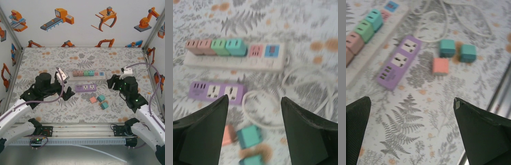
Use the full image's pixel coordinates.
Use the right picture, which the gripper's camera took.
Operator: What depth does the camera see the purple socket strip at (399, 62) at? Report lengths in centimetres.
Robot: Approximately 35.3 cm.
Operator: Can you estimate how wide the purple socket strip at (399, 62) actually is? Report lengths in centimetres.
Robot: Approximately 5.3 cm.
